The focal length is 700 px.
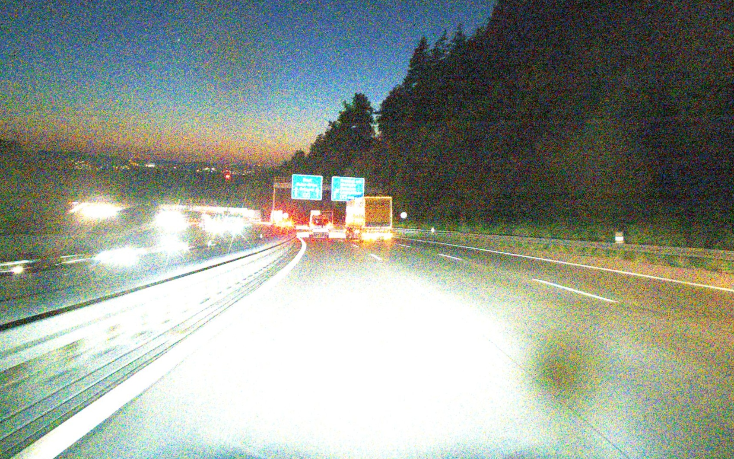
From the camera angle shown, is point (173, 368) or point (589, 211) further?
point (589, 211)

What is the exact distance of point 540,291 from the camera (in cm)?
1666

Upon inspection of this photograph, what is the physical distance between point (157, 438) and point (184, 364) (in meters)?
2.69

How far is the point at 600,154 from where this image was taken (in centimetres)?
3876

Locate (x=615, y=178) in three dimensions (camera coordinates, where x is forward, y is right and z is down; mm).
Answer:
(38247, 13692, -2694)

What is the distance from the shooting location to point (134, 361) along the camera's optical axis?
27.0ft

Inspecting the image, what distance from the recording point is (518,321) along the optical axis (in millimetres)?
11404

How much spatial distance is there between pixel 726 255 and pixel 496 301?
541 inches

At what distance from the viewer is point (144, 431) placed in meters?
5.32

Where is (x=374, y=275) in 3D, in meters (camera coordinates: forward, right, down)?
(22.22, 0.23, 1.39)

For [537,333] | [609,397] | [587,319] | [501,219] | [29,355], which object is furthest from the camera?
[501,219]

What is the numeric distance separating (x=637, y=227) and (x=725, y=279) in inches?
616

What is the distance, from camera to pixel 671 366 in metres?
7.87

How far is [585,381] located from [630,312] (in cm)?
615

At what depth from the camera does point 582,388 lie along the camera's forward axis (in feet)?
22.2

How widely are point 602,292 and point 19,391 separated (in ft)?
43.2

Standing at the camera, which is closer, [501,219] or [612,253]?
[612,253]

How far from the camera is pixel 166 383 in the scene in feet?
22.7

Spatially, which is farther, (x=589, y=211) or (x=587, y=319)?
(x=589, y=211)

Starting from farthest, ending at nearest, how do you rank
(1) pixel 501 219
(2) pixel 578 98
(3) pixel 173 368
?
(2) pixel 578 98 > (1) pixel 501 219 > (3) pixel 173 368

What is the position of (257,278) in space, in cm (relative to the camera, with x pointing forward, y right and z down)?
(2079, -325, 139)

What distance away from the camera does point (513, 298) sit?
49.3ft

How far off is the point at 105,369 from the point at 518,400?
4430mm
